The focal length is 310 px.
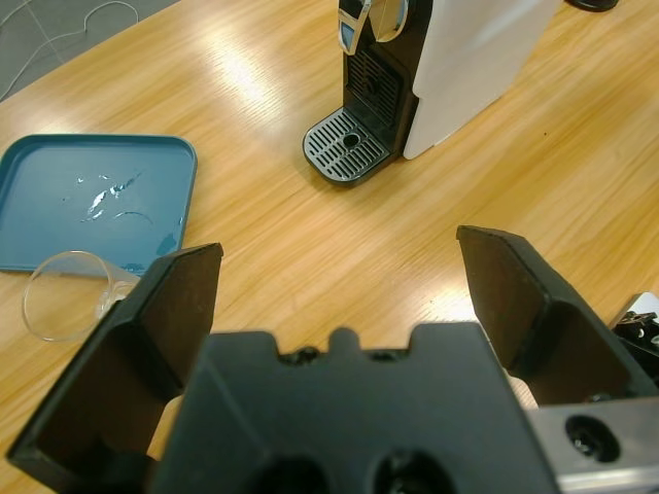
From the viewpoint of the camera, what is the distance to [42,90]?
39.2 centimetres

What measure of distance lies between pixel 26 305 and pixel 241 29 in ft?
1.39

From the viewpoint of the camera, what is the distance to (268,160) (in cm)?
36.4

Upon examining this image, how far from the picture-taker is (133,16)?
1.46m

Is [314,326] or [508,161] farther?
[508,161]

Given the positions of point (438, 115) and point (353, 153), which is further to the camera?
point (353, 153)

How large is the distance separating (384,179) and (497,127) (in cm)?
16.3

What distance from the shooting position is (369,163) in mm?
337

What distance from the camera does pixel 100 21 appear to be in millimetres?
1458

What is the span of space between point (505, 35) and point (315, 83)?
0.22 meters

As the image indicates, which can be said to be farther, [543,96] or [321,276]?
[543,96]

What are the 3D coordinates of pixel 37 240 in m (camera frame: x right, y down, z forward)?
(-0.331, -0.029, 0.332)

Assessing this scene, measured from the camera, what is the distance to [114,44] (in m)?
0.41

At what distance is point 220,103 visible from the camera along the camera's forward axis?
0.39 meters

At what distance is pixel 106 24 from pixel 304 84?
178.8 cm

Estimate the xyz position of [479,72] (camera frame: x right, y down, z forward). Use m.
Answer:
(0.137, -0.186, 0.291)

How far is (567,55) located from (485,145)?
8.22 inches

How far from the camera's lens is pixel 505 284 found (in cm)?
9.0

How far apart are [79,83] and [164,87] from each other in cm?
11.7

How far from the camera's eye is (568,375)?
0.239ft

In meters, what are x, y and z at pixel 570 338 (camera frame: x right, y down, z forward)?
(0.055, 0.017, 0.072)
